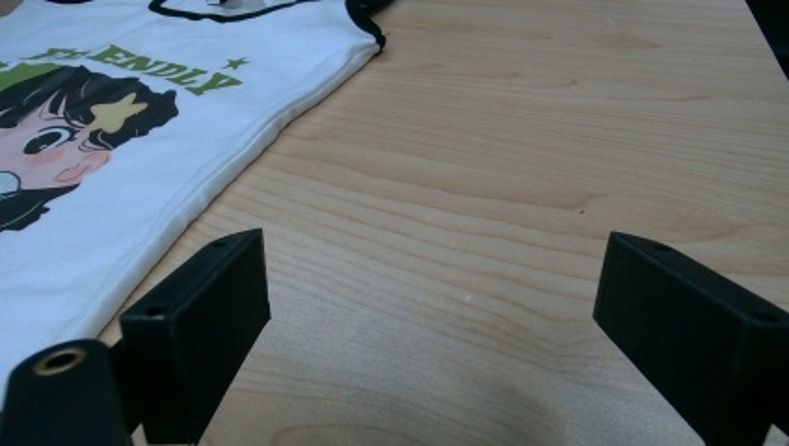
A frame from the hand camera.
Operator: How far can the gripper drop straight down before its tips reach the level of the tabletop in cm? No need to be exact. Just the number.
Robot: 3
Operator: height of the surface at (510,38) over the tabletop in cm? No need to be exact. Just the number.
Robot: 0
